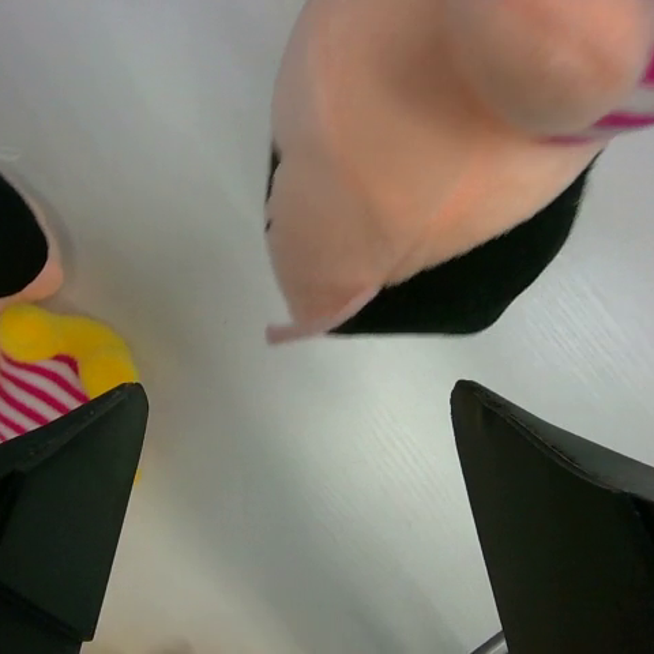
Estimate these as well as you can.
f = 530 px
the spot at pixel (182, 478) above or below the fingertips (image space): below
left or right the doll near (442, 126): right
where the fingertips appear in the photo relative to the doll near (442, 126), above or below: below
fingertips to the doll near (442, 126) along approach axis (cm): 0.6
